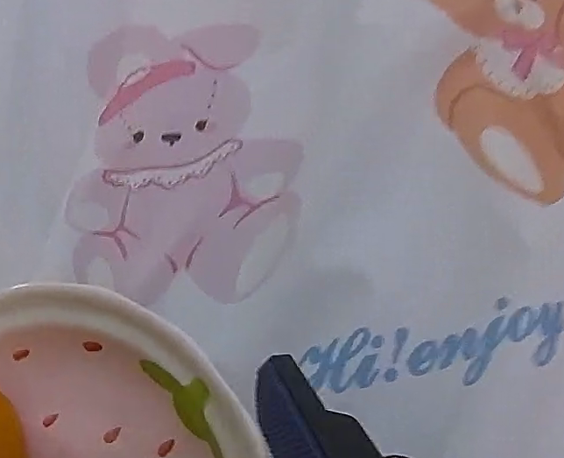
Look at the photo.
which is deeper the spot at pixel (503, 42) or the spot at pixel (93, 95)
the spot at pixel (93, 95)
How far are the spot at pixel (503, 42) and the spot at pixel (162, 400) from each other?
7.5 inches
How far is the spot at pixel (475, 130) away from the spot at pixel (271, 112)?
3.3 inches
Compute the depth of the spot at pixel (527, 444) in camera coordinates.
5.7 inches
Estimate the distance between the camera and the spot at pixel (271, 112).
8.6 inches
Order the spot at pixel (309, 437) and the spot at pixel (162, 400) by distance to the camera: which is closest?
the spot at pixel (309, 437)
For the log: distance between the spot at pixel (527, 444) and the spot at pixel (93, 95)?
9.5 inches
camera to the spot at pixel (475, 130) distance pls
7.4 inches
